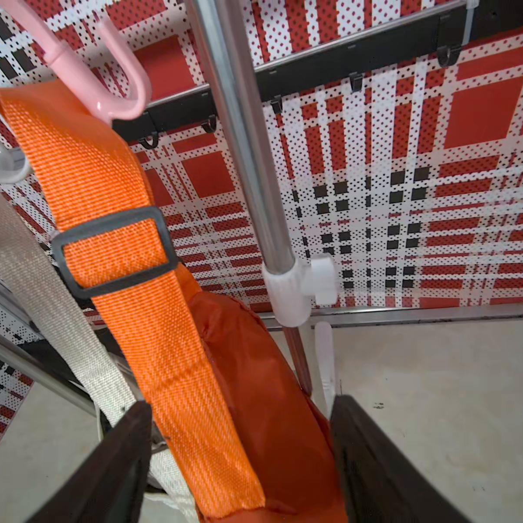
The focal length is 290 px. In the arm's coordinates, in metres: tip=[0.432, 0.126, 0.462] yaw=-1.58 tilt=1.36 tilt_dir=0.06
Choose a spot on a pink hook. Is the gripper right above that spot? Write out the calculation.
Pink hook: pixel (110, 107)
Where the gripper would land: below the picture
Gap right in the picture ~ -0.043 m
Gap up in the picture ~ 0.113 m
Picture right, in the arm's axes = (cos(yaw), sin(yaw)) = (cos(-1.58), sin(-1.58)) = (-0.009, -1.000)
Picture up, in the arm's axes = (-sin(yaw), cos(yaw)) = (1.000, -0.009)
Move = gap right * picture right + gap up * picture up = -0.043 * (-0.009, -1.000) + 0.113 * (1.000, -0.009) = (0.113, 0.042) m
Goal = tip + move = (0.432, 0.126) + (0.113, 0.042) = (0.545, 0.168) m
Length of the move = sqrt(0.113**2 + 0.042**2) = 0.121 m
Lined up (within 0.02 m)? 0.121 >= 0.02, so no
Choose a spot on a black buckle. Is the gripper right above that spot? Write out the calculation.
Black buckle: pixel (112, 222)
Where the gripper would land: below the picture
Gap right in the picture ~ -0.046 m
Gap up in the picture ~ 0.068 m
Picture right, in the arm's axes = (cos(yaw), sin(yaw)) = (cos(-1.58), sin(-1.58)) = (-0.009, -1.000)
Picture up, in the arm's axes = (-sin(yaw), cos(yaw)) = (1.000, -0.009)
Move = gap right * picture right + gap up * picture up = -0.046 * (-0.009, -1.000) + 0.068 * (1.000, -0.009) = (0.068, 0.045) m
Goal = tip + move = (0.432, 0.126) + (0.068, 0.045) = (0.500, 0.171) m
Length of the move = sqrt(0.068**2 + 0.045**2) = 0.082 m
Lined up (within 0.02 m)? 0.082 >= 0.02, so no
